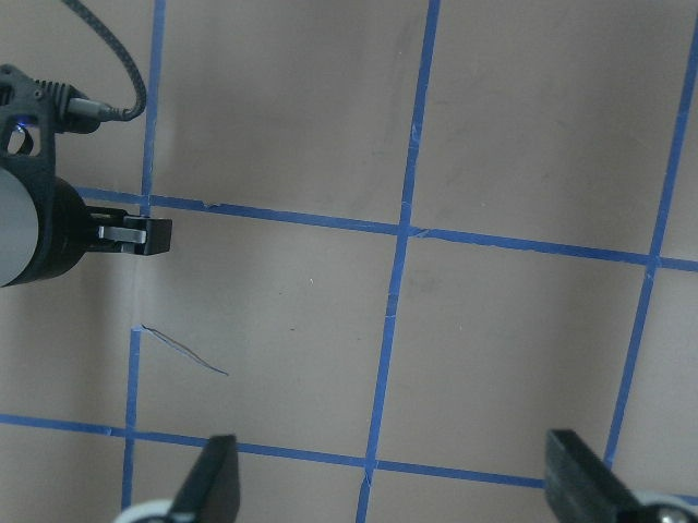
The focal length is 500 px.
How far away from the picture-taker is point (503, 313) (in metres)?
0.489

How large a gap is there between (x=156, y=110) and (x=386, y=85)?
0.699ft

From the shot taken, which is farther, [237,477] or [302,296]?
[302,296]

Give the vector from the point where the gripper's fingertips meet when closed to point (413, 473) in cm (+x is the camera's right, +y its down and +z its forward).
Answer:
(4.9, 16.1, 35.7)

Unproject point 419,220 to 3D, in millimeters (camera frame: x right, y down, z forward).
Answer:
(60, -35, 477)

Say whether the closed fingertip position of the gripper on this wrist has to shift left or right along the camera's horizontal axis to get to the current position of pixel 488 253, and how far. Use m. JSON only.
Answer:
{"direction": "right", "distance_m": 0.115}

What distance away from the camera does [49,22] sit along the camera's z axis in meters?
0.454

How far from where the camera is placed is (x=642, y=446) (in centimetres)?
50.8

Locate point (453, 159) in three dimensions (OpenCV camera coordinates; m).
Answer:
(0.091, -0.091, 0.468)

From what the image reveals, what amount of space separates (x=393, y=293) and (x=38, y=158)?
12.14 inches

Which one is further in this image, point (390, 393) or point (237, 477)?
point (390, 393)

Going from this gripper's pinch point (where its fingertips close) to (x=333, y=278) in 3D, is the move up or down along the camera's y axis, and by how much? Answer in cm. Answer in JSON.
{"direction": "up", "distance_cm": 4.0}

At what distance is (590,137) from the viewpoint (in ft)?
1.519

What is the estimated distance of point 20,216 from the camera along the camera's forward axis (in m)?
0.284

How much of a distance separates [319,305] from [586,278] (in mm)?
258

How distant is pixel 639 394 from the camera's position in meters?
0.500

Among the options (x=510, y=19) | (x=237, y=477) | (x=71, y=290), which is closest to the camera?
(x=237, y=477)

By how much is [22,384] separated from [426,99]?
48.8cm

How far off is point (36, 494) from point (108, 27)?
1.561ft

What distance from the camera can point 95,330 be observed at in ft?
1.633

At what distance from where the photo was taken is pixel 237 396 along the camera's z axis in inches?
19.92

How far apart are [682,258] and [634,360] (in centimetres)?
10.8

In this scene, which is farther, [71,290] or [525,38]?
[71,290]

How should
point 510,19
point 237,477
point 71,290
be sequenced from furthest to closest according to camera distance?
point 71,290, point 510,19, point 237,477

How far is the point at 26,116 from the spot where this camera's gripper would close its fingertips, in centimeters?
29.4

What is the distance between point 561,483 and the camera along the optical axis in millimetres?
135

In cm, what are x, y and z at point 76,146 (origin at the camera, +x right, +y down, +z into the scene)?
(-26.1, -10.5, 47.1)
